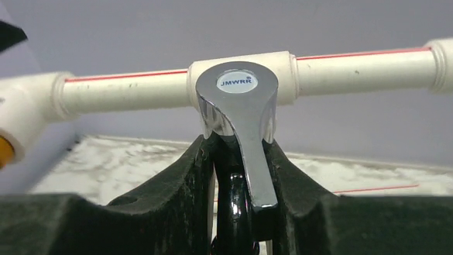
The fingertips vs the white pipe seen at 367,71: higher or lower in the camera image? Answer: lower
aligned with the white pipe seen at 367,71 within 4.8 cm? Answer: no
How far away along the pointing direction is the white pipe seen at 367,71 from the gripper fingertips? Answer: 0.048 m
